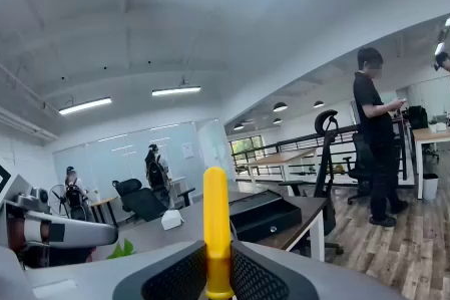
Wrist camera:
Going straight from the black container seen at x=259, y=215 to the yellow handle seen at x=214, y=182 covers 21 inches.
